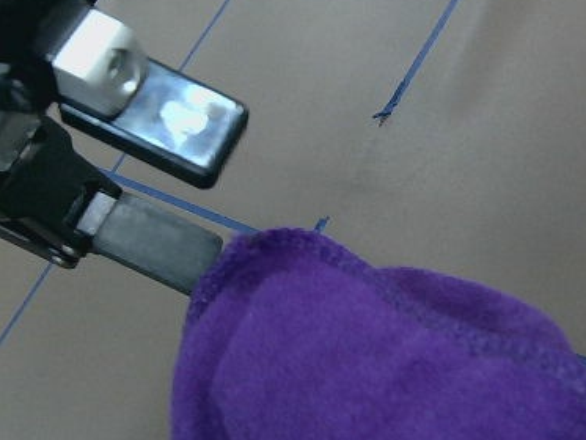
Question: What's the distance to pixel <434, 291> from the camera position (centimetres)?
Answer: I'd estimate 19 cm.

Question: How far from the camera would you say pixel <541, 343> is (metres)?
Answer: Pixel <541, 343> sits about 0.16 m away.

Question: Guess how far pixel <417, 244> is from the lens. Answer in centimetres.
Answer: About 61 cm from the camera.

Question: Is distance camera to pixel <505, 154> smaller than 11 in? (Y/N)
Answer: N

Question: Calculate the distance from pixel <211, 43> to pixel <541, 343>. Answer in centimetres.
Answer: approx 91 cm

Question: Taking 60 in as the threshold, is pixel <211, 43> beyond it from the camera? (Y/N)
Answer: N

